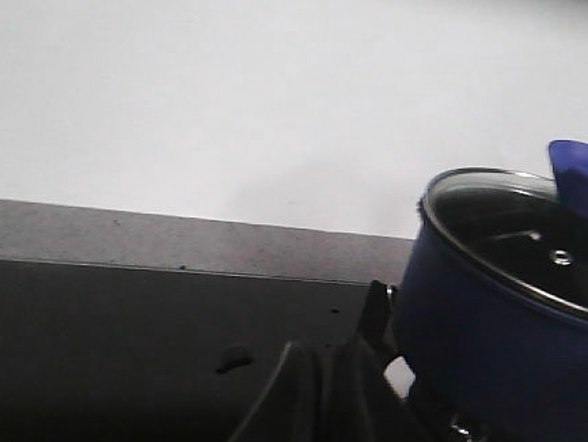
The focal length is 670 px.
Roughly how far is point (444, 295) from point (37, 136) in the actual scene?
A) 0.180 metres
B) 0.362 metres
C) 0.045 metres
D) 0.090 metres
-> B
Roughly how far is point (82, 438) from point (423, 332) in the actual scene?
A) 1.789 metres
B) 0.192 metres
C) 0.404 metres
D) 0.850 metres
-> B
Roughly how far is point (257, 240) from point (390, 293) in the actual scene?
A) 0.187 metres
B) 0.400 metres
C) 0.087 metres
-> A
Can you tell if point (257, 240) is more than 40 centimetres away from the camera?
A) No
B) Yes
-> B
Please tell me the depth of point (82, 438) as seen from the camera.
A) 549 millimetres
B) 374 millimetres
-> B
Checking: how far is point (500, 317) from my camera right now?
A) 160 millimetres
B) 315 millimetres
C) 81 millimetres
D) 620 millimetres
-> B
